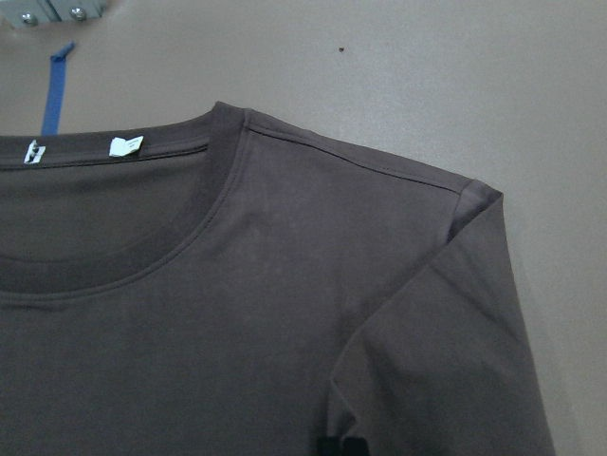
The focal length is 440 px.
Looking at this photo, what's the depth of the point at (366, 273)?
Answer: 22.6 cm
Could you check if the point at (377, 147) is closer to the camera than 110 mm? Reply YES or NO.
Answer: NO
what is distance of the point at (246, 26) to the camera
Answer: 30.3 cm
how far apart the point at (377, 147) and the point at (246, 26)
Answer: 13.2 cm
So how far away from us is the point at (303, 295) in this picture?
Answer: 22.2 cm
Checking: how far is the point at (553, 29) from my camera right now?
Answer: 29.4 cm
